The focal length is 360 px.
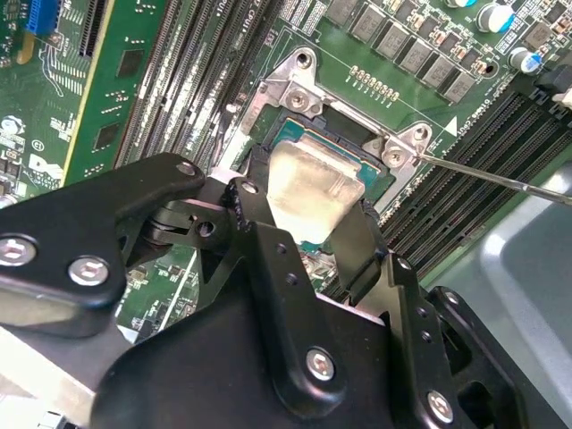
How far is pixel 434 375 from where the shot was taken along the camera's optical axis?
0.07 m

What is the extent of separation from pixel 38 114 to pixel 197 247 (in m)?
0.10

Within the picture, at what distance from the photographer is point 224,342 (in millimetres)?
64

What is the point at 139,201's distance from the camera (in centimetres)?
8.3

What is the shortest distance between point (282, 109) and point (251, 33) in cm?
2.9

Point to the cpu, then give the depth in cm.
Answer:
(312,183), 14.5 cm

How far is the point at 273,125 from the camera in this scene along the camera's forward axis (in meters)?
0.14

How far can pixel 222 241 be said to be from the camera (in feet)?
0.35

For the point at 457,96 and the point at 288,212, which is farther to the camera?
the point at 288,212

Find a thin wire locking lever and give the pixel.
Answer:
[500, 179]

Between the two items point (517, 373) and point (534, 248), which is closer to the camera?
point (517, 373)

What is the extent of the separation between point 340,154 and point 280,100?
1.27 inches

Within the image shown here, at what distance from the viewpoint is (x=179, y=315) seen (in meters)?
0.21

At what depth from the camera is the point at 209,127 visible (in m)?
0.14

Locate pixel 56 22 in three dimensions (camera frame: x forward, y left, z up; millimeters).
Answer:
(126, 82, 68)

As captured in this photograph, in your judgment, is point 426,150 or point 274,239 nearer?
point 274,239

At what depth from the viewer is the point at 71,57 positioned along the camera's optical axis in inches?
5.21

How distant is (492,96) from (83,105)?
14.5 centimetres

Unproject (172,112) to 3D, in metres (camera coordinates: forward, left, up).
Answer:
(0.141, 0.044, 0.040)
